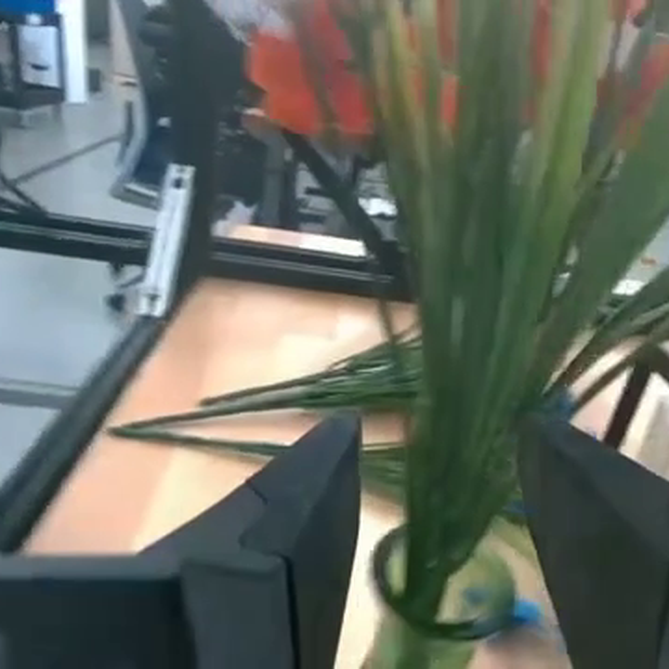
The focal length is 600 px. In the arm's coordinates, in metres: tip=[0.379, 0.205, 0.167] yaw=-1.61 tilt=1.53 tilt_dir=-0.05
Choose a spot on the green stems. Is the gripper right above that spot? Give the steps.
Green stems: at (472, 279)
Spot straight below the gripper: (444, 434)
Gap right in the picture ≈ 0.000 m
Gap up in the picture ≈ 0.001 m
Picture right, in the arm's axes = (cos(yaw), sin(yaw)) = (cos(-1.61), sin(-1.61)) = (-0.039, -0.999)
Picture up, in the arm's axes = (-sin(yaw), cos(yaw)) = (0.999, -0.039)
Move = gap right × picture right + gap up × picture up = 0.000 × (-0.039, -0.999) + 0.001 × (0.999, -0.039) = (0.001, 0.000) m
Goal = tip + move = (0.379, 0.205) + (0.001, 0.000) = (0.380, 0.205) m
Length of the move = √(0.001² + 0.000²) = 0.001 m
Lined up (within 0.02 m)? 0.001 < 0.02, so yes
